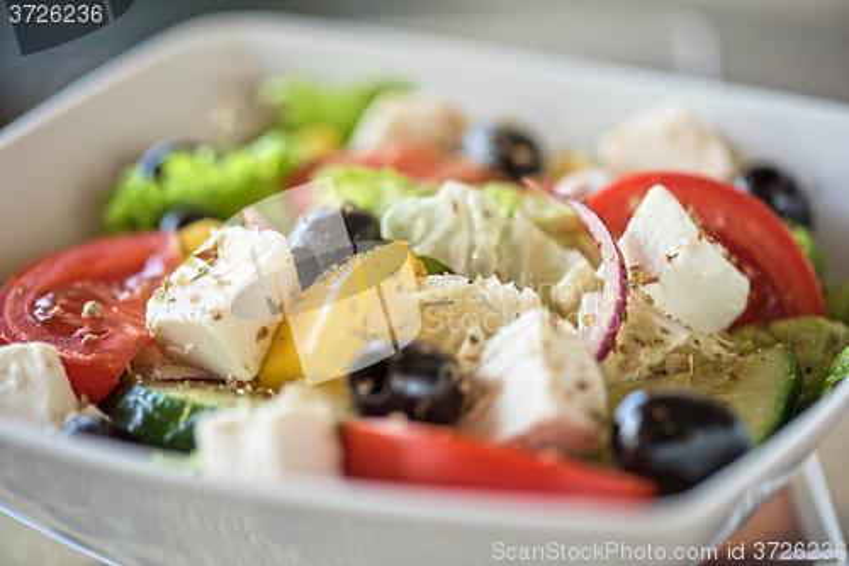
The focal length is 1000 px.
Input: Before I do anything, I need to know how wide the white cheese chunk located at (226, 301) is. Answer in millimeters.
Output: Approximately 20 mm.
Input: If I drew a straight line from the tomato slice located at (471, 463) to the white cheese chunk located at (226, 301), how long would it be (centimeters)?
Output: Approximately 5.5 cm.
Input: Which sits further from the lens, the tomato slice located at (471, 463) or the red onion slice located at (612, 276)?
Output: The red onion slice.
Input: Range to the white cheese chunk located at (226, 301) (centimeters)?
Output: Approximately 16.9 cm.
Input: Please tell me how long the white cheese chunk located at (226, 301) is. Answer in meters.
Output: Approximately 0.028 m.
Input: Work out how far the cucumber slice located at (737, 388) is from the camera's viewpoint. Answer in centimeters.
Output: Approximately 17.3 cm.
